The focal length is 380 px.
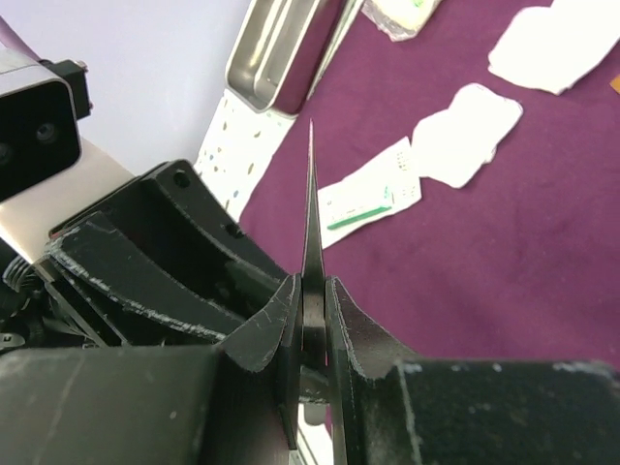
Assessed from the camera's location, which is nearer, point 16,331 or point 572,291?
point 16,331

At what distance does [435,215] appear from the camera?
0.954 feet

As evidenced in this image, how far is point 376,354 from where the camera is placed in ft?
0.246

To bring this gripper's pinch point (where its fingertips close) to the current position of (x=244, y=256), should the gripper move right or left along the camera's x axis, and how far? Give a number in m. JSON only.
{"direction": "left", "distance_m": 0.031}

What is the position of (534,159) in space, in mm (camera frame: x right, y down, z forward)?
(139, -51, 242)

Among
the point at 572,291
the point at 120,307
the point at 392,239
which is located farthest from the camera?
the point at 392,239

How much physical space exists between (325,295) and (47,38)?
0.591 metres

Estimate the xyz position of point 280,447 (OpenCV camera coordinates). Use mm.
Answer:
(-7, 40, 73)

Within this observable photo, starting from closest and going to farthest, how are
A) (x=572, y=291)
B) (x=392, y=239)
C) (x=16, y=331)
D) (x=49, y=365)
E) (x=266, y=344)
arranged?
(x=49, y=365) → (x=266, y=344) → (x=16, y=331) → (x=572, y=291) → (x=392, y=239)

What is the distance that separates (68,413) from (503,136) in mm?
280

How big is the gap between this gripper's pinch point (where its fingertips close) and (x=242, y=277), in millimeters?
37

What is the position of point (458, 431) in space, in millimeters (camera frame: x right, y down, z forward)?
(11, 15, 30)

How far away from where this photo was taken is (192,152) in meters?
0.682

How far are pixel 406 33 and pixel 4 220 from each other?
12.31 inches

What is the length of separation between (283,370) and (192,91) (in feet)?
2.121

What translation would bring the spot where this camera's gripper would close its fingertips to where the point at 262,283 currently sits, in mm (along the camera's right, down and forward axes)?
(-23, 1, 16)

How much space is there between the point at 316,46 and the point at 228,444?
44.0 cm

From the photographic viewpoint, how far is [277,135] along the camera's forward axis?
19.04 inches

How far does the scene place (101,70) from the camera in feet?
1.794

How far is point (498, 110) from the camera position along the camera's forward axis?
25.9cm

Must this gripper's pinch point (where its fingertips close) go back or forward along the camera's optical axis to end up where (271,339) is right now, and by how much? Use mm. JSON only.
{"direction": "back", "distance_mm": 65}

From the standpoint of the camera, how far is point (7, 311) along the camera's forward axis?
0.183 meters

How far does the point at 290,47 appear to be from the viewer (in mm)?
489

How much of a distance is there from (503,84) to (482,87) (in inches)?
0.52

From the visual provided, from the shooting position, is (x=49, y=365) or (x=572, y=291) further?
(x=572, y=291)

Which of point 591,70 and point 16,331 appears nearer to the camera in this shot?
point 16,331

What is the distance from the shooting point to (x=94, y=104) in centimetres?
56.8
